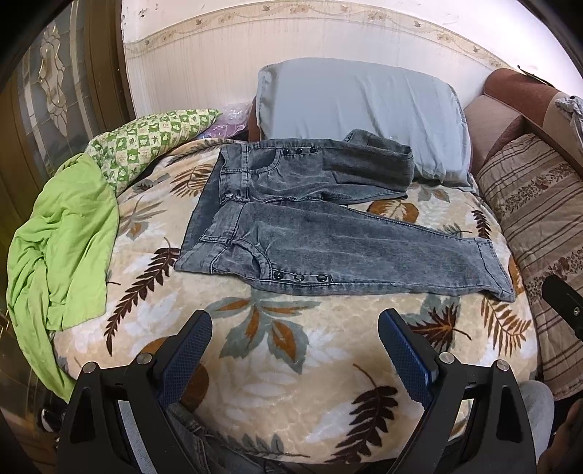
<question>Which lies at the greater depth: the surface at (171, 176) or the surface at (268, 299)?</question>
<answer>surface at (171, 176)</answer>
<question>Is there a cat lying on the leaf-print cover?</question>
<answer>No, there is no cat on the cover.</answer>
<question>Distance from camera: which is greater, the leaf-patterned blanket seen at (285, 345) or the green checked pillow seen at (146, 146)?</question>
<answer>green checked pillow</answer>
<question>Tell me how far into the scene the surface at (157, 112) sits, measured from the camera. (Unit: cm)</question>
<answer>86.5</answer>
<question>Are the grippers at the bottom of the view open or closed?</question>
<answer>Open</answer>
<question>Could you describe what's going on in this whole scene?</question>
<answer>A denim garment is laid out on a sofa or bed covered with a cream cloth printed with leaves. Pillows and a bright green cloth surround it, and black gripper fingers reach in from the bottom of the view.</answer>
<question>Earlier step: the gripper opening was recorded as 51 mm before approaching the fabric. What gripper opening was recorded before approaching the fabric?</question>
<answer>The recorded gripper opening was 51 mm.</answer>
